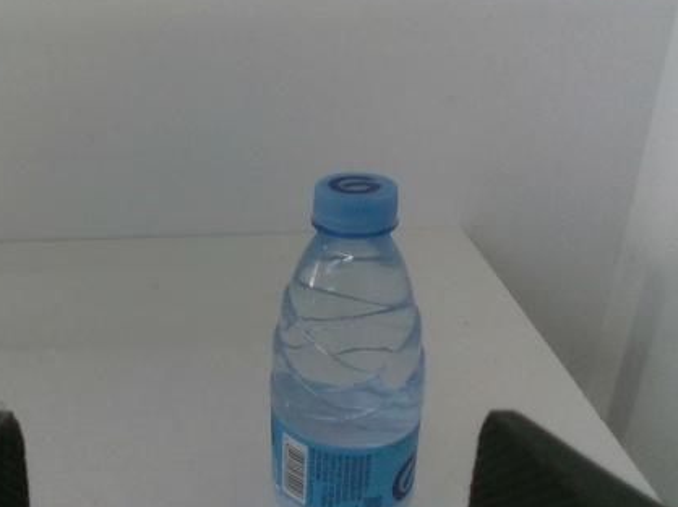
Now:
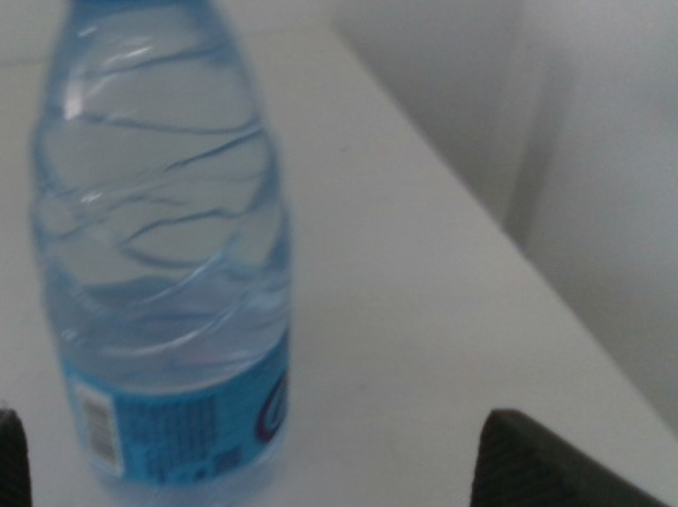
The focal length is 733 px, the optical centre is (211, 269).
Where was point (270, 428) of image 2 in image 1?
[401, 491]
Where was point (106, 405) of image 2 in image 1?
[303, 451]
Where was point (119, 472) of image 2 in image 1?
[301, 503]
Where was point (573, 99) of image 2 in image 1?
[668, 304]
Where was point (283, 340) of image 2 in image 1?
[415, 432]
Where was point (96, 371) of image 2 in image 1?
[301, 430]
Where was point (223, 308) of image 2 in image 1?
[381, 400]
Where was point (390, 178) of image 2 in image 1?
[500, 349]
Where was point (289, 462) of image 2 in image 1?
out of view
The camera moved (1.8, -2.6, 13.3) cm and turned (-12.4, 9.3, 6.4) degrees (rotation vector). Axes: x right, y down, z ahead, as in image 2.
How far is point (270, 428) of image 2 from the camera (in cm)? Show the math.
In image 1: (401, 491)
Lens distortion: small
Without the rotation = (401, 491) rotated by (12.4, -9.3, -6.4) degrees = (287, 308)
Disparity in y = 308 − 428 = -120 px
Pixels from centre = 308 − 269 = 39 px
Depth = (focal length × move down − pixels from centre × move ahead) / disparity = (733 × (-2.6) − 39 × 13.3) / (-120) = (-1905.8 − 518.7) / (-120) = -2424.5 / (-120) = 20.2 cm
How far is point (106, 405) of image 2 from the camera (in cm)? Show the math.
In image 1: (303, 451)
Lens distortion: small
Without the rotation = (303, 451) rotated by (12.4, -9.3, -6.4) degrees = (193, 284)
Disparity in y = 284 − 405 = -121 px
Pixels from centre = 284 − 269 = 15 px
Depth = (focal length × move down − pixels from centre × move ahead) / disparity = (733 × (-2.6) − 15 × 13.3) / (-121) = (-1905.8 − 199.5) / (-121) = -2105.3 / (-121) = 17.4 cm
